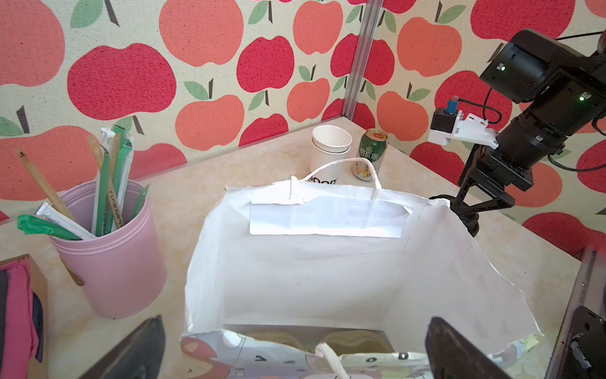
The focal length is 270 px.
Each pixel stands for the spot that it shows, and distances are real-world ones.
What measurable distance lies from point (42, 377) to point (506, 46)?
66.2 cm

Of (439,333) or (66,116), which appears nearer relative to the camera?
(439,333)

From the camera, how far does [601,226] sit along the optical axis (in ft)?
2.062

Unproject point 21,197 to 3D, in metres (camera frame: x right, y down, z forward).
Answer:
(-0.527, 0.014, 0.491)

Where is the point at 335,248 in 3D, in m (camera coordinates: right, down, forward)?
(0.033, 0.056, 0.285)

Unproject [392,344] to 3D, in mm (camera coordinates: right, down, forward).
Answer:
(114, 183, 359)

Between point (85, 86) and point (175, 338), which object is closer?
point (175, 338)

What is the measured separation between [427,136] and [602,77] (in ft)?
1.841

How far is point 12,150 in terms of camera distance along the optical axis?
0.447 m

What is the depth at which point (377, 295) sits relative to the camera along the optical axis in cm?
33.9

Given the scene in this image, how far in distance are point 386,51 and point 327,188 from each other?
2.514 ft

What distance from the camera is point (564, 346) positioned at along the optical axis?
0.460 meters

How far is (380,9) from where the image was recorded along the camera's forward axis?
32.08 inches

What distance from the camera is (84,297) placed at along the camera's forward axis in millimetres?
398

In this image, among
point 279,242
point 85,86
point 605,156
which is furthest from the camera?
point 605,156

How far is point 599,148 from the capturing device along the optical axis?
0.585 m

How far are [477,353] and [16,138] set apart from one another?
25.95 inches

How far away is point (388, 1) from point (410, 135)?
15.13 inches

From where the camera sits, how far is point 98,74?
0.473 m

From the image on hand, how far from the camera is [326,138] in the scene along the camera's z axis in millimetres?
588

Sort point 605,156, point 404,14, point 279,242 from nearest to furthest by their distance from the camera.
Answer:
point 279,242, point 605,156, point 404,14

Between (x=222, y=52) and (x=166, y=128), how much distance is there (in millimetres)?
207
